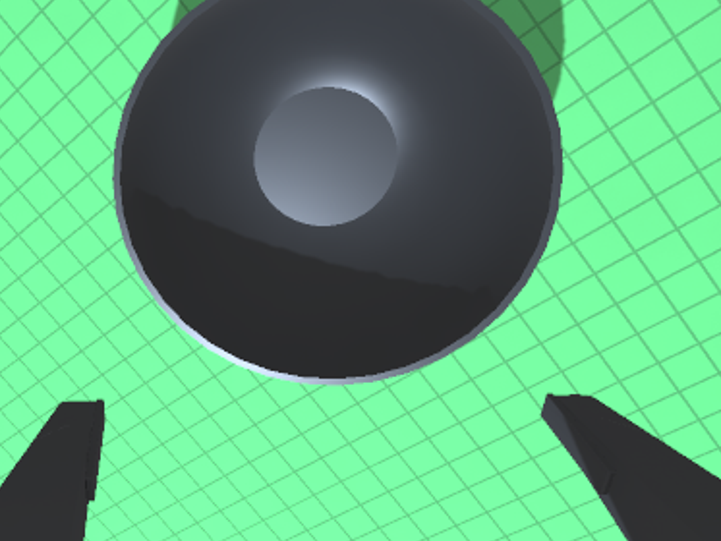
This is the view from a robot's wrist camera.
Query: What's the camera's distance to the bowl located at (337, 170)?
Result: From the lens, the bowl located at (337, 170) is about 317 mm away.
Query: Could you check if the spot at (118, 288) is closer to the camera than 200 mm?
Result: no
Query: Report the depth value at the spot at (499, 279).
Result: In this image, the depth of the spot at (499, 279) is roughly 279 mm.
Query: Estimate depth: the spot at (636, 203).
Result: The spot at (636, 203) has a depth from the camera of 332 mm.
